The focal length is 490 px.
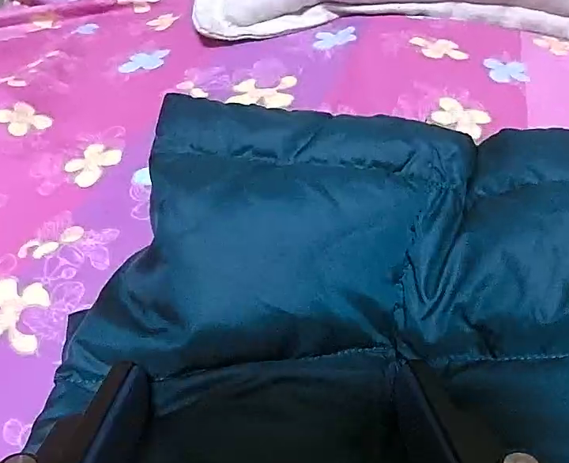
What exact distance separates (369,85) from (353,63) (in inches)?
1.27

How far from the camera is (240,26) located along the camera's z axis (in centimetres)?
36.8

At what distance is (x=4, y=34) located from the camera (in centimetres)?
41.1

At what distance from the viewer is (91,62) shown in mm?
371

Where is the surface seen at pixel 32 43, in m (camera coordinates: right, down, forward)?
(-0.239, -0.180, 0.394)

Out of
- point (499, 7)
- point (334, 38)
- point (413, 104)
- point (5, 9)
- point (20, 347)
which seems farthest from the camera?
point (5, 9)

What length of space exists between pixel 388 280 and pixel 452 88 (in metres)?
0.21

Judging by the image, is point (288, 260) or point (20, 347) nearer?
point (288, 260)

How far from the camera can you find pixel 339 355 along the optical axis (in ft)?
0.45

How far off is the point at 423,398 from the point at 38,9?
0.54 metres

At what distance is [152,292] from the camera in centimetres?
13.6

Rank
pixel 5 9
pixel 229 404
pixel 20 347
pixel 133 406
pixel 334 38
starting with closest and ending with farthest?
pixel 133 406
pixel 229 404
pixel 20 347
pixel 334 38
pixel 5 9

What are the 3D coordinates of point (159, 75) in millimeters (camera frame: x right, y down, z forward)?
(-92, -116, 340)

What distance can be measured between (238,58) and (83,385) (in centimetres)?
27.8

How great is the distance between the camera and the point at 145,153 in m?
0.27

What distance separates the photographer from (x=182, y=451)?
4.40 inches

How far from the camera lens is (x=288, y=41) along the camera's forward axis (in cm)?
35.7

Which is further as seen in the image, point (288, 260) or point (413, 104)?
point (413, 104)

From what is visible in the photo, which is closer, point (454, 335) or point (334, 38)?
point (454, 335)

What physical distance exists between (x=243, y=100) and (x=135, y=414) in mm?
235

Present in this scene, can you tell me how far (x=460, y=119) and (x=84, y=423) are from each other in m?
0.26

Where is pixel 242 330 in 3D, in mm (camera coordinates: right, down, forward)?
(-11, 27, 130)

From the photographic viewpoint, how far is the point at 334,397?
4.88 inches
